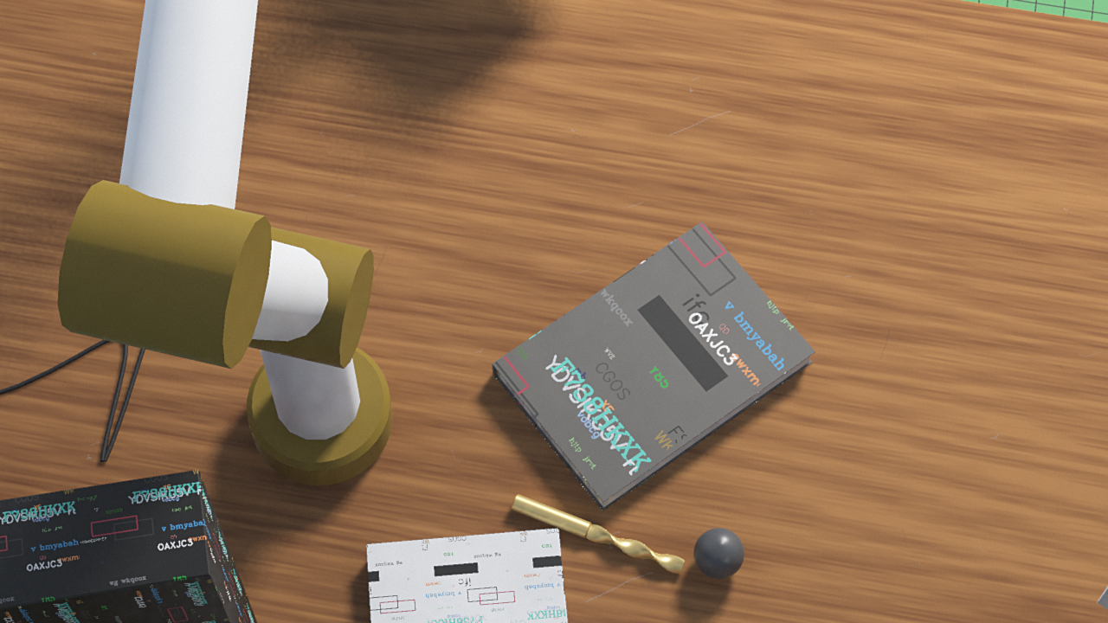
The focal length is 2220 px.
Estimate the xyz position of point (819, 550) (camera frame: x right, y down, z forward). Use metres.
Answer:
(0.172, 0.155, 1.435)

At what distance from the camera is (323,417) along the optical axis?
139.5cm

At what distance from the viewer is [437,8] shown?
1.61 m

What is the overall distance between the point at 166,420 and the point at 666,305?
34.2 centimetres

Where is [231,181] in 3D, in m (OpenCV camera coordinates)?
(-0.150, -0.060, 1.029)

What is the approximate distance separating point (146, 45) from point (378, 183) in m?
0.50

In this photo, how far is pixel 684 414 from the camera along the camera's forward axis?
1.46 metres

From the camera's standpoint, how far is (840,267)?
152.1 cm

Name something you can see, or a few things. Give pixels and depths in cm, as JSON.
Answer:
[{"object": "book", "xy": [652, 364], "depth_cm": 147.0}]

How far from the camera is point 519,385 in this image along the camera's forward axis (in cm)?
146.3

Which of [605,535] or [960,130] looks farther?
[960,130]

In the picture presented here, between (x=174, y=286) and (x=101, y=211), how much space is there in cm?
4.9

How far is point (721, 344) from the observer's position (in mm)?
1476

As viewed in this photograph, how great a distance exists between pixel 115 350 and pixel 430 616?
0.29 m

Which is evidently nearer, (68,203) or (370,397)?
(370,397)

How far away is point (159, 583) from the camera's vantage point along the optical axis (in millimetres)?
1110

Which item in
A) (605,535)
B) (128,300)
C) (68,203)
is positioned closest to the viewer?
(128,300)

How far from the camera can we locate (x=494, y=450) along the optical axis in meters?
1.46
